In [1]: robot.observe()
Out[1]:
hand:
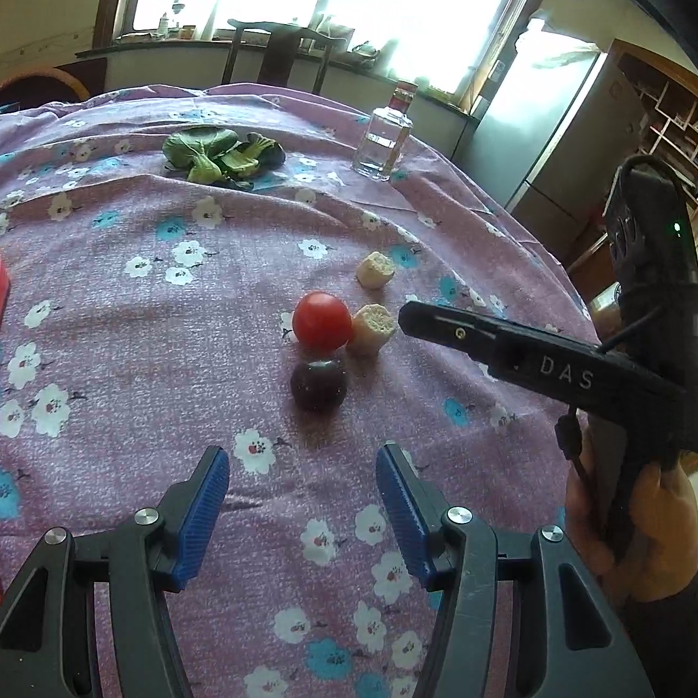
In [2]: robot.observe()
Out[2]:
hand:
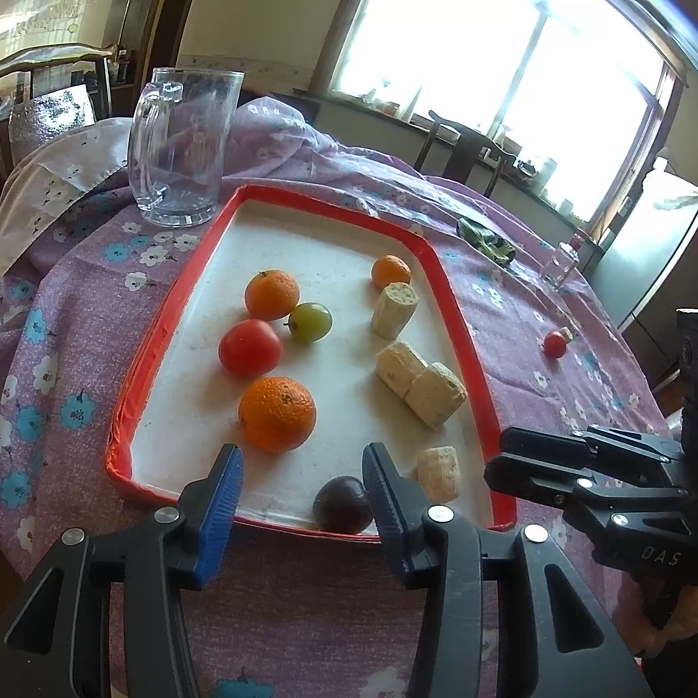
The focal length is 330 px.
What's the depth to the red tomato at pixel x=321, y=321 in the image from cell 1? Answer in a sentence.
The camera is 17.1 centimeters from the red tomato at pixel x=321, y=321 in the image from cell 1.

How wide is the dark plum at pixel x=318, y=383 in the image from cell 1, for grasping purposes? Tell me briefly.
Around 2.7 centimeters, I'd say.

